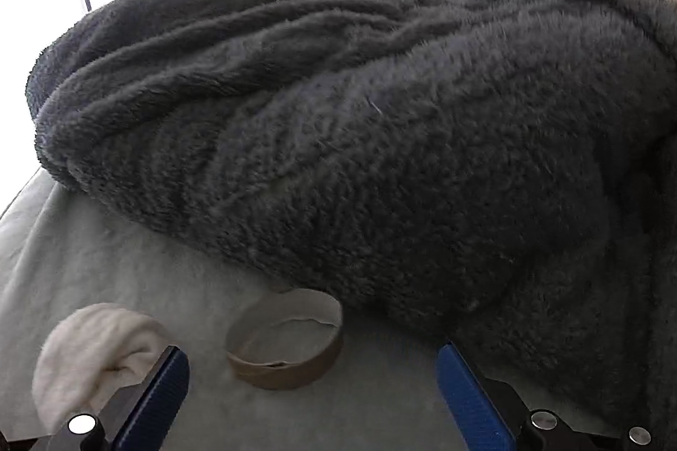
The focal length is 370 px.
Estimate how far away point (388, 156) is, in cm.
12.3
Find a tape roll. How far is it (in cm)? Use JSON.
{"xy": [283, 346], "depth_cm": 17.6}
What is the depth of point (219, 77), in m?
0.17
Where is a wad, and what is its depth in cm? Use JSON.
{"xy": [95, 352], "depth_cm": 13.5}
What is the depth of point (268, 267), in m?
0.17
